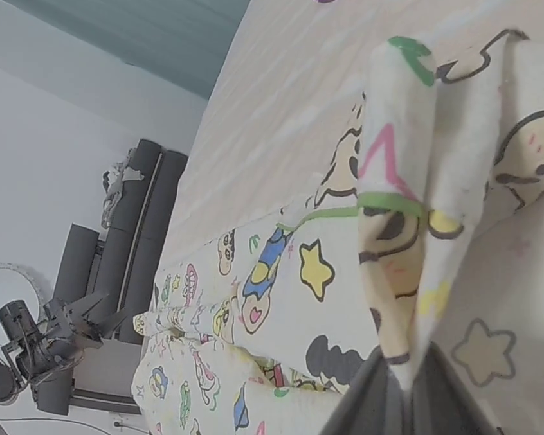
[INFO] estimated depth of the spot at [109, 183]: 2.2 meters
[INFO] larger camera distance the spot at [188, 124] or the spot at [122, 37]: the spot at [188, 124]
[INFO] the spot at [90, 129] depth (from camera): 2.1 meters
